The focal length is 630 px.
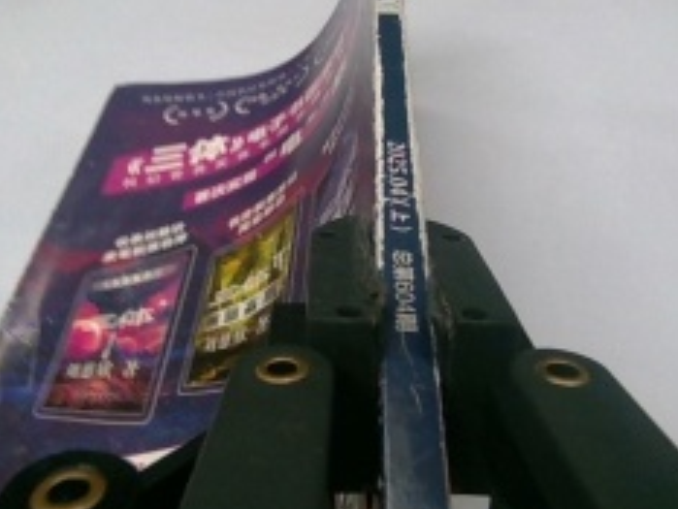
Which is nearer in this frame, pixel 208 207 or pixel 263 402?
pixel 263 402

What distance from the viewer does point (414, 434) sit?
0.067 m

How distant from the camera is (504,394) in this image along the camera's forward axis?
0.071m

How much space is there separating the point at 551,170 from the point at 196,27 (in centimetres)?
23.9

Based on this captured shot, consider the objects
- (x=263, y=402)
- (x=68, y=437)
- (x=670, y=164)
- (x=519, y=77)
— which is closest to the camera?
(x=263, y=402)

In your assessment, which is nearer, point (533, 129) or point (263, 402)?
point (263, 402)

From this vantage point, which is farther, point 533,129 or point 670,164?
point 533,129

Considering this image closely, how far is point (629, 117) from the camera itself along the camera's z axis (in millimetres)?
252

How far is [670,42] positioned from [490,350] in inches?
10.56

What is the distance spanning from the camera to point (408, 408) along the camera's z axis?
70mm

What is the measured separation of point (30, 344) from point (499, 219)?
6.59 inches

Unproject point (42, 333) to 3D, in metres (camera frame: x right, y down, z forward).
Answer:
(-0.102, 0.027, 0.216)

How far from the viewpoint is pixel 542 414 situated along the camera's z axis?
0.212 ft

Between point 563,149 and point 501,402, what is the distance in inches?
7.72

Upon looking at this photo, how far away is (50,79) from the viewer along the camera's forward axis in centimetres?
35.9

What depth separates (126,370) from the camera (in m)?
0.197

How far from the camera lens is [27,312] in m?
0.224

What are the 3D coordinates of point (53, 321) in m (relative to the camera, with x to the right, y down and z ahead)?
(-0.099, 0.023, 0.219)

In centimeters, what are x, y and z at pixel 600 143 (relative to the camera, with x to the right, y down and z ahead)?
(10.1, -4.3, 24.4)

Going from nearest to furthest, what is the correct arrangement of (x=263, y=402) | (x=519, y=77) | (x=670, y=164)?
(x=263, y=402) → (x=670, y=164) → (x=519, y=77)

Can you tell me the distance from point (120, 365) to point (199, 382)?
0.031m

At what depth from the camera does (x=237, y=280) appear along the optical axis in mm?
211

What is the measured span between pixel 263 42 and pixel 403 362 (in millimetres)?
306
